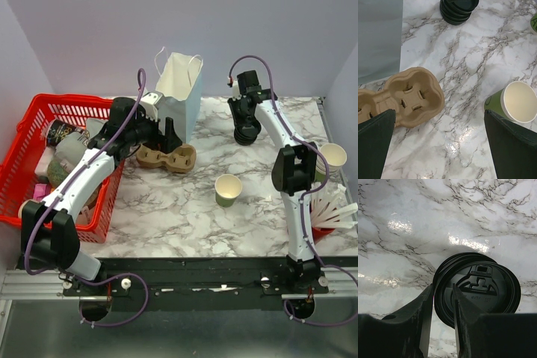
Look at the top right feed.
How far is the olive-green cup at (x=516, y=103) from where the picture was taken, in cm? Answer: 32.8 cm.
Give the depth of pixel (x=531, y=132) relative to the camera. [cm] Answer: That's 8.9 cm.
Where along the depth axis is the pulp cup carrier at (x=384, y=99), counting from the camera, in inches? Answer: Close to 11.1 in.
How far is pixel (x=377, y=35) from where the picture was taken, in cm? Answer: 20.5 cm, roughly.
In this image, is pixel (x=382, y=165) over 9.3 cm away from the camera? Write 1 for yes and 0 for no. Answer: 1
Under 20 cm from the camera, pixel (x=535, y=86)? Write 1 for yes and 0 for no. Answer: 0
